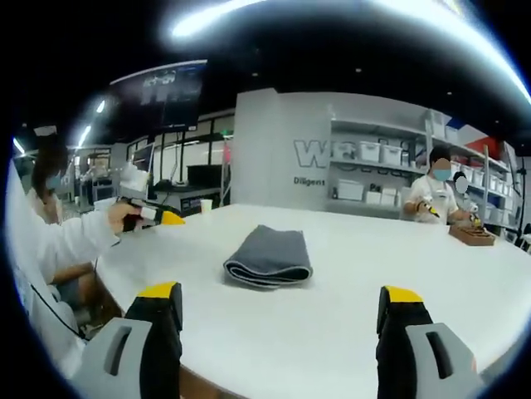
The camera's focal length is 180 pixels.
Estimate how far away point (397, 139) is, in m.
2.26
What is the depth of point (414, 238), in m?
0.67
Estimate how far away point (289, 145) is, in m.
2.84
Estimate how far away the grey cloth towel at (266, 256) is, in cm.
45.9
